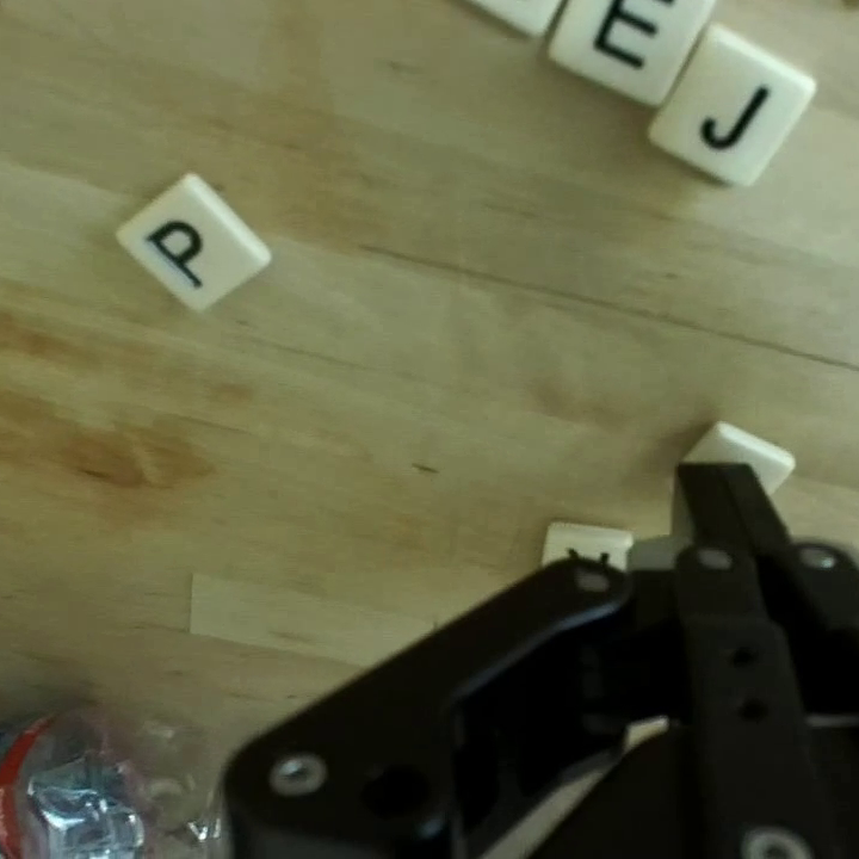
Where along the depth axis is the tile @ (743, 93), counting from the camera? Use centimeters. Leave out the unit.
12.9

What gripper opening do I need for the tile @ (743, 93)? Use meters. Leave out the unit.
0.018

